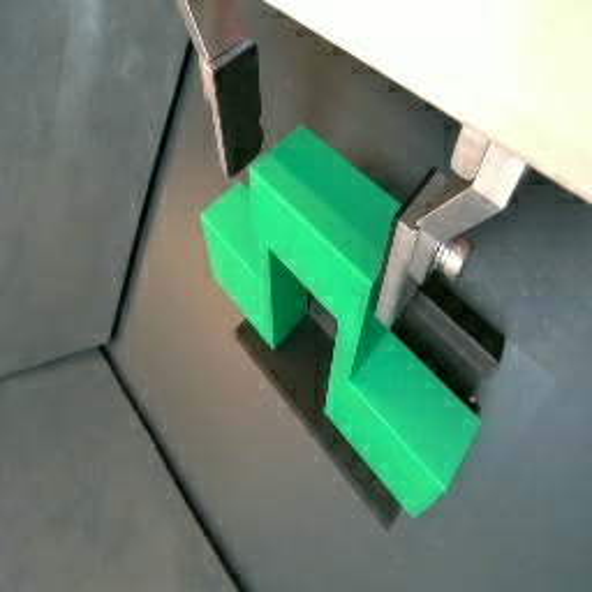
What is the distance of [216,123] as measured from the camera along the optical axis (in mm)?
148

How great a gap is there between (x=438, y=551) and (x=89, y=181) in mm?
328

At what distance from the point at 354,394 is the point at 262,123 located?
160 mm

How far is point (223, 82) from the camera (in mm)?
137

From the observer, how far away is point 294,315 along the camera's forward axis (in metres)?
0.220

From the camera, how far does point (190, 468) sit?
315 millimetres

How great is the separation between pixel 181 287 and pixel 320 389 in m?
0.155

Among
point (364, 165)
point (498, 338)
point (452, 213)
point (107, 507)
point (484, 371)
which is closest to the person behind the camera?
point (452, 213)

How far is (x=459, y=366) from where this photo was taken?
0.608 ft

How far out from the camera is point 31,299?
0.332 m

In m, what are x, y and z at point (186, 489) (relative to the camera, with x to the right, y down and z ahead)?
(-0.092, 0.130, 0.320)

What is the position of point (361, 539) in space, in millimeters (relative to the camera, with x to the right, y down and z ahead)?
(46, 117, 228)

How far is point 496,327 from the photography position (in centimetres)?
18.1

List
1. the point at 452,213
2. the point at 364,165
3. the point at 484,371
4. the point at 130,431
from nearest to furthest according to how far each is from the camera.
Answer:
the point at 452,213 → the point at 484,371 → the point at 364,165 → the point at 130,431

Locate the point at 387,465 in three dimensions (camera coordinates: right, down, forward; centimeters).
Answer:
(4.7, 6.1, 17.1)

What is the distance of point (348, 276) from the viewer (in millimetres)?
125

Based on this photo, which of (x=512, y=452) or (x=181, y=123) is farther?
(x=181, y=123)

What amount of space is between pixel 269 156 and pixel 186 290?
0.183 meters

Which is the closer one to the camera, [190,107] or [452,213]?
[452,213]

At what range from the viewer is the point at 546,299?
16.9 centimetres

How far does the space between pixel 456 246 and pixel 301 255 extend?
0.192 feet

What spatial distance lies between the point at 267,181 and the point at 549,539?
0.608ft

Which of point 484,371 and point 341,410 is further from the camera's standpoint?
point 341,410
